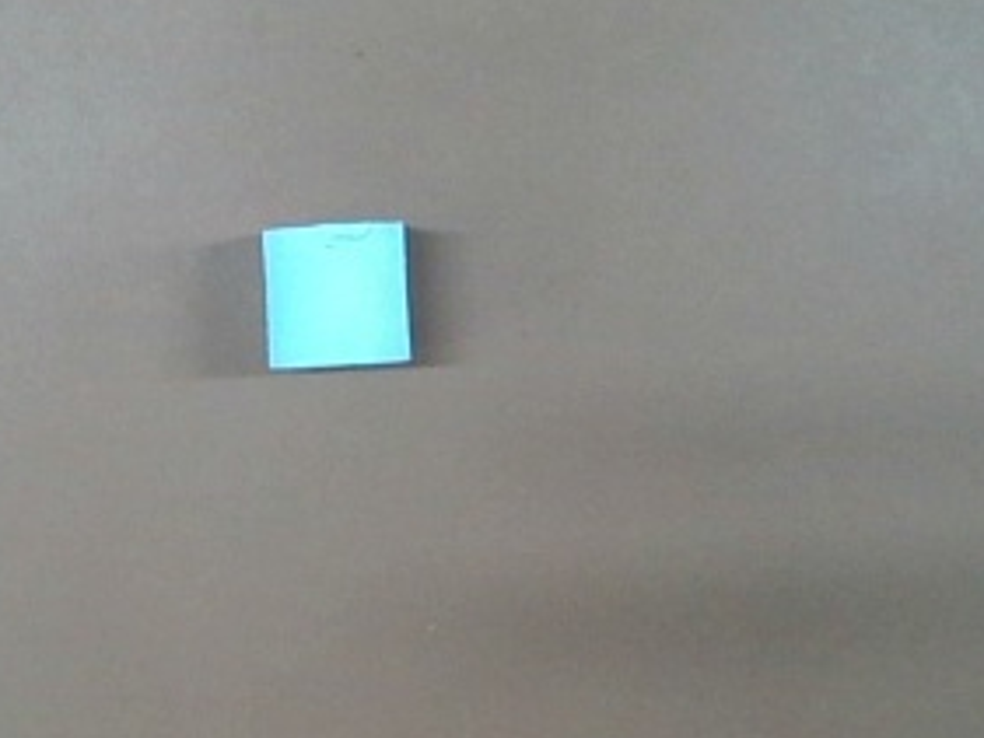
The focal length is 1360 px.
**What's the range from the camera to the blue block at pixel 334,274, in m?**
around 0.583 m

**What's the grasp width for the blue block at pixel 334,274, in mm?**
around 60 mm

